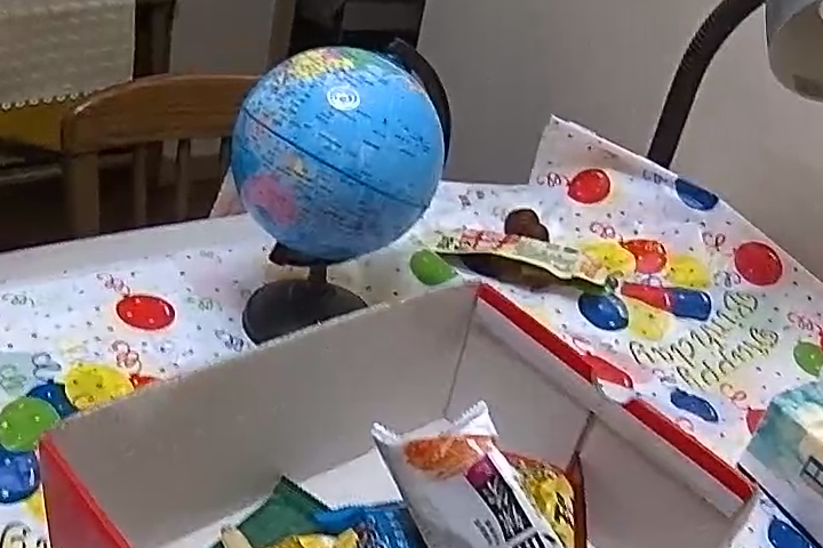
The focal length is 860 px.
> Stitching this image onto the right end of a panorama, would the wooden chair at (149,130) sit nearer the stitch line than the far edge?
yes
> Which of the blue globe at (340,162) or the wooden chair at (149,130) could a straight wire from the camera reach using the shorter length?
the blue globe
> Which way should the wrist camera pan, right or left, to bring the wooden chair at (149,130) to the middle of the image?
left
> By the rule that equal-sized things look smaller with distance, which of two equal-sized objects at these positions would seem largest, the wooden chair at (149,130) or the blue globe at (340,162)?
the blue globe
